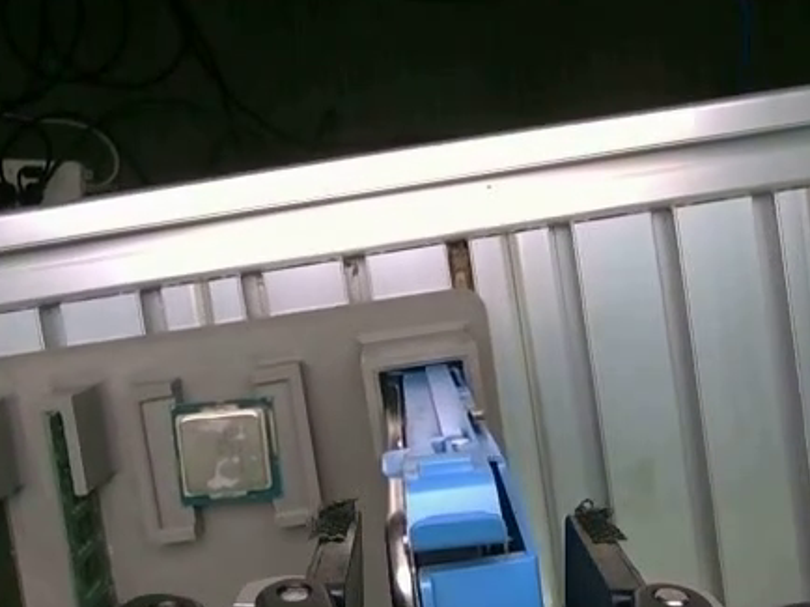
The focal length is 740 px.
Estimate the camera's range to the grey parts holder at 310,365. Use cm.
27.6 centimetres
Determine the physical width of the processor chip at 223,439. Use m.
0.035 metres
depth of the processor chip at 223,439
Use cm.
26.5 centimetres
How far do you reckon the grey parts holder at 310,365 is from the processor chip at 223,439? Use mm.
41 millimetres
